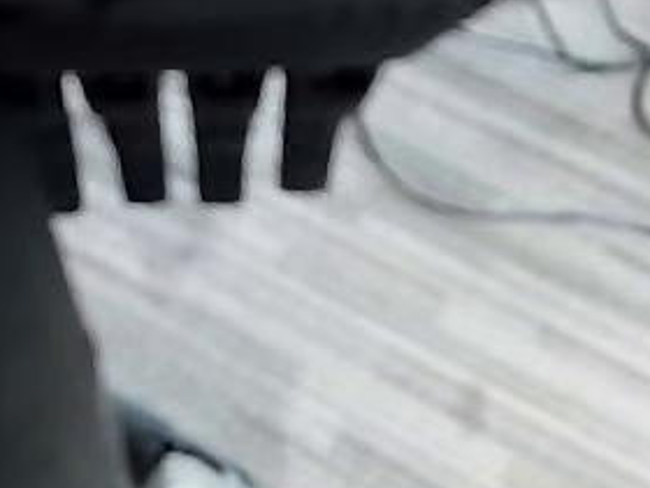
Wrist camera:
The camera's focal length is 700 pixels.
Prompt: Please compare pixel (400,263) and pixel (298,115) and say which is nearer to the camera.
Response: pixel (298,115)

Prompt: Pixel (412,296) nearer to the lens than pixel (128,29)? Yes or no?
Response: no

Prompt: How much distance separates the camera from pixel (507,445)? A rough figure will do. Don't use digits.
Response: six hundred twenty-four millimetres

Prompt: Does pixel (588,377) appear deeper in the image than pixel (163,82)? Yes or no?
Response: yes

